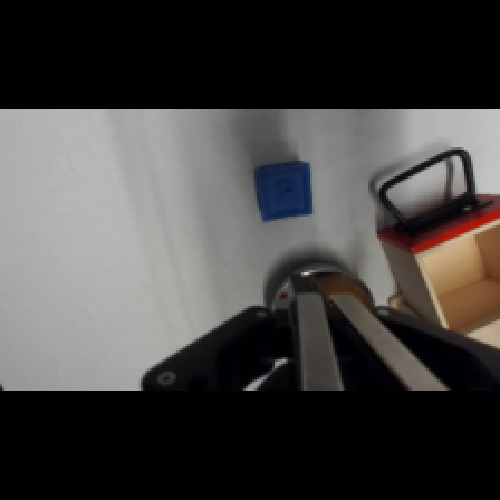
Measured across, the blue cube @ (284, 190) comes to 5.7cm.
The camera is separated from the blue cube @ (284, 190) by 28.6cm.
